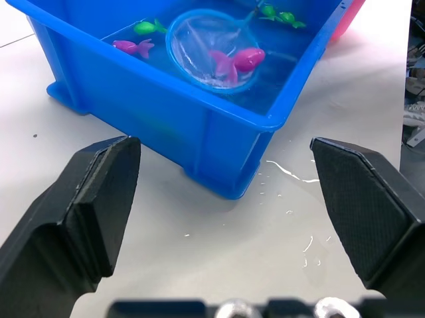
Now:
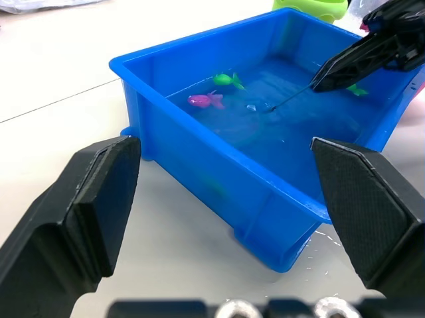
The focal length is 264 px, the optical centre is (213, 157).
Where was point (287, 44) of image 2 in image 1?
out of view
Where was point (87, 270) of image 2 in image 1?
on the gripper
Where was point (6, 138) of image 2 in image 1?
out of view
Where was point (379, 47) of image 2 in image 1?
out of view
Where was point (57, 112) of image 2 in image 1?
out of view
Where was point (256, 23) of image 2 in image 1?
out of view
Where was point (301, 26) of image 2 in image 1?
out of view
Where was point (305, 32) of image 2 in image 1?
out of view
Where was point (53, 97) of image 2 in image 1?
out of view
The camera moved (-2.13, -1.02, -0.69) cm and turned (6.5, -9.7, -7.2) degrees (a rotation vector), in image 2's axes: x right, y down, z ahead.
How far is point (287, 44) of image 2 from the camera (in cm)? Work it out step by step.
Match in image 1: out of view, so can't triangulate
Depth ≈ 36.7 cm
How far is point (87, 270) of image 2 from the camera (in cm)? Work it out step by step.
Match in image 1: it moves with the camera, so can't triangulate
Depth ≈ 6.3 cm
